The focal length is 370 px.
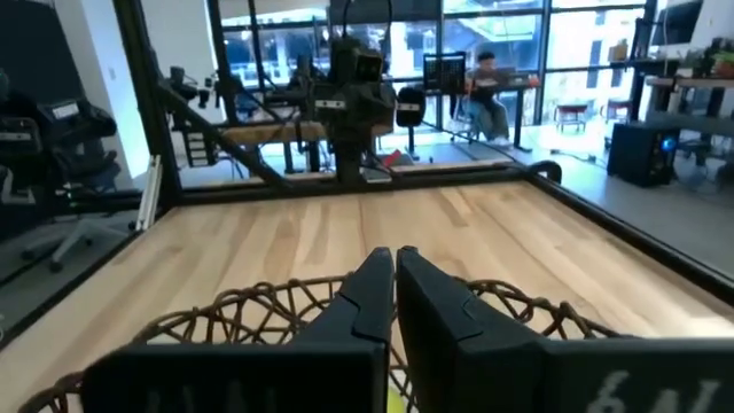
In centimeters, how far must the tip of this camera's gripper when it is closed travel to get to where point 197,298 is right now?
39.4

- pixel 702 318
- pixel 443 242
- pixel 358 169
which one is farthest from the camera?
pixel 358 169

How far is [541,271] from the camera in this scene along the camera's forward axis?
1.491 feet

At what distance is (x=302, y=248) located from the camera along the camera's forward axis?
542 mm

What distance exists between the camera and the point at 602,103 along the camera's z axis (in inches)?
174.36

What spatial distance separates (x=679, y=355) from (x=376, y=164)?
76.6cm

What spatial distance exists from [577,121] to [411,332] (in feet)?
17.04

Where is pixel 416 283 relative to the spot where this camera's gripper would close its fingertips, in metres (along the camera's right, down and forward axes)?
(0.000, -0.002, -0.029)

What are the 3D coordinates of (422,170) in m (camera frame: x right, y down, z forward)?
(0.122, -0.083, 0.819)

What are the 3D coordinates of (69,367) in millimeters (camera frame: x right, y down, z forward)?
(-270, 145, 334)

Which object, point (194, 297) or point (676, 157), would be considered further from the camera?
point (676, 157)

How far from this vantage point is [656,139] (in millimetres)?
3195

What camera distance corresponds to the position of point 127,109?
377.0 cm

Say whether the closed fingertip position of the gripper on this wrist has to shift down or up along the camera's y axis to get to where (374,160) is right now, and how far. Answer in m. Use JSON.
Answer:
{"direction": "up", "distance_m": 0.119}

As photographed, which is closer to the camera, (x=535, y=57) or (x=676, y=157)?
(x=676, y=157)

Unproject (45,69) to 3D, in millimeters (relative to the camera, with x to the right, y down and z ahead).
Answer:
(-2728, -1175, 3123)

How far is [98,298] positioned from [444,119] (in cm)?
440.1

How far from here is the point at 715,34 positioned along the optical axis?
3275 millimetres

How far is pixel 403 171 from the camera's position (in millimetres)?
810

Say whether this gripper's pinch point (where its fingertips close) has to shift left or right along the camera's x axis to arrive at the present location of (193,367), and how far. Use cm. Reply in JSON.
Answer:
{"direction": "left", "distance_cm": 2.7}

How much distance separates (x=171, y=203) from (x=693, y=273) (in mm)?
829

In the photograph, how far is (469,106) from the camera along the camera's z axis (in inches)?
174.60

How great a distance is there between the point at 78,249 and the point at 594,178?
170.95 inches

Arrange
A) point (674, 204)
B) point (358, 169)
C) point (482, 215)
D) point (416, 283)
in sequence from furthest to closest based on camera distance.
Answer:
point (674, 204)
point (358, 169)
point (482, 215)
point (416, 283)

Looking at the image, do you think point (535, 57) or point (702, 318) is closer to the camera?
point (702, 318)

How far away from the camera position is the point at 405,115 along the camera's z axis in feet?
2.03

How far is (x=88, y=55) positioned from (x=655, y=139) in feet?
16.99
